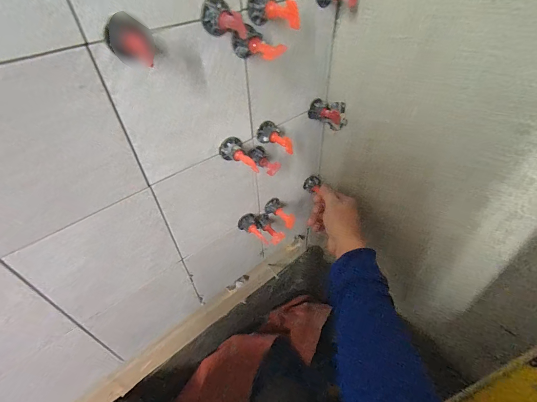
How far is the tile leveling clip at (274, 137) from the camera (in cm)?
39.0
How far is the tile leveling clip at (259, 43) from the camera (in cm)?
29.9
